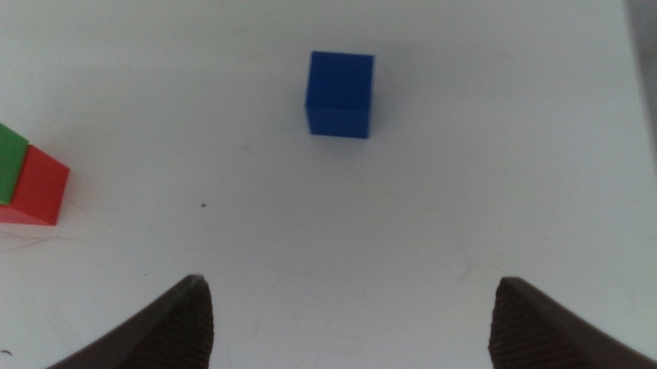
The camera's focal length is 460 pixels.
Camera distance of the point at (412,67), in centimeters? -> Maybe 43.3 cm.
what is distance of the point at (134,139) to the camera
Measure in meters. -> Close to 0.415 m.
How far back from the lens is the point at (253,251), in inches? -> Around 14.8 in.
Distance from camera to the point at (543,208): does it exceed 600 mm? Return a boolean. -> False
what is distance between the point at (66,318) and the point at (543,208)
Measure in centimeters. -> Somewhere around 38.8 cm.
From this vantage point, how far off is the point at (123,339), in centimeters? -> 8.2 cm, roughly.
